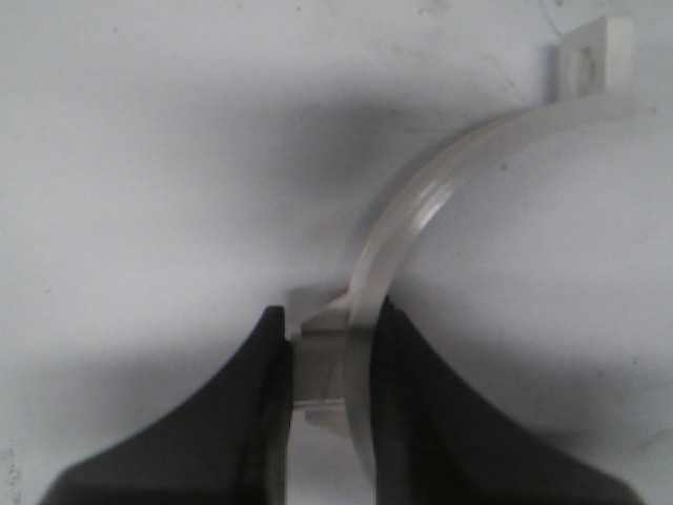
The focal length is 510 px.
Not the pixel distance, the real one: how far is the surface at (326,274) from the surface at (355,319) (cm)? 1.6 cm
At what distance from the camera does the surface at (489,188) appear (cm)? 13.6 cm
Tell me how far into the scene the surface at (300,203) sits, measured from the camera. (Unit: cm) 13.3 cm
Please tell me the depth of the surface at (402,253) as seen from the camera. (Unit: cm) 12.7 cm
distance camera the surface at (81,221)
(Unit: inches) 5.2 in
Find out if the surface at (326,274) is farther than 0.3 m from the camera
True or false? False
